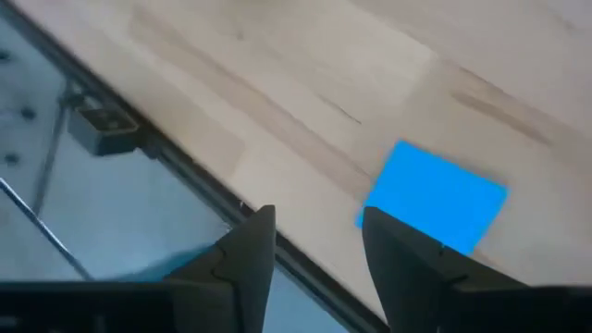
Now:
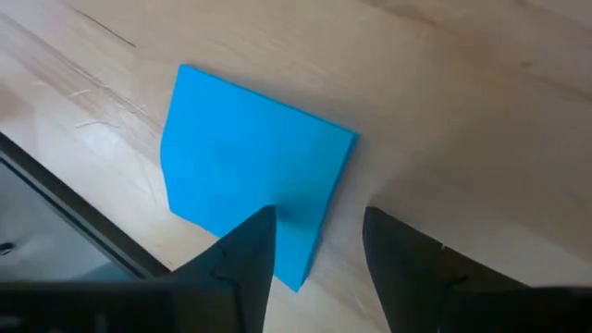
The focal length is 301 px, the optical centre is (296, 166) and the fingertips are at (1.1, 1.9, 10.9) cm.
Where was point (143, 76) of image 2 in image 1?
[366, 143]
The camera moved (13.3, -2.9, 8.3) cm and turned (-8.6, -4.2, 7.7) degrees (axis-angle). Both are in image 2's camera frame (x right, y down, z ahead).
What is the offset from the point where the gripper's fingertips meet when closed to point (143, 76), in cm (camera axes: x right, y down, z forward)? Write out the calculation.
Match in image 1: (366, 143)
Lens distortion: small
Without the rotation = (366, 143) rotated by (8.6, 4.2, -7.7) degrees = (385, 85)
Parallax in x = 385 − 143 = 242 px
Pixels from centre = 385 − 296 = 89 px
Depth = (focal length × move right − pixels from centre × move ahead) ÷ parallax = (301 × 13.3 − 89 × 8.3) ÷ 242 = (4003.3 − 738.7) ÷ 242 = 3264.6 ÷ 242 = 13.5 cm
Right of the camera = (x − centre x) × depth ÷ focal length = (143 − 296) × 13.5 ÷ 301 = -6.9 cm
Down from the camera = (y − centre y) × depth ÷ focal length = (76 − 166) × 13.5 ÷ 301 = -4.0 cm
Offset = (right, down, depth) − fingertips = (-6.9, -4.0, 13.5) − (1.1, 1.9, 10.9) = (-8.0, -5.9, 2.6) cm
Would the fingertips close on that exact spot? no
